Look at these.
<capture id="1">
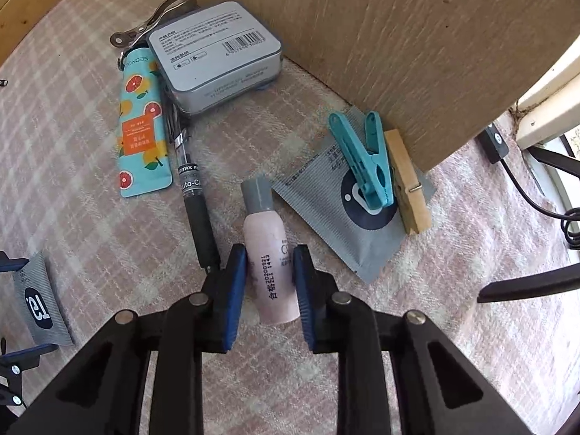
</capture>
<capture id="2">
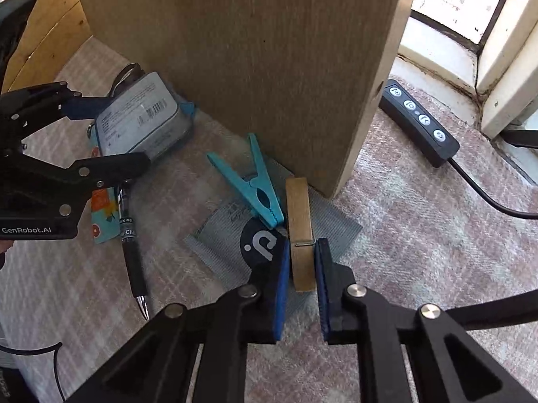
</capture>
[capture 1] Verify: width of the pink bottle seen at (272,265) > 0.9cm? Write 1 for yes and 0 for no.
1
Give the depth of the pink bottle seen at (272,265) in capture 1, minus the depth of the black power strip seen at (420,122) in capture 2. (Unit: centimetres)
-2.2cm
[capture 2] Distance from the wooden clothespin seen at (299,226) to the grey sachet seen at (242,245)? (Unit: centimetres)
3.3cm
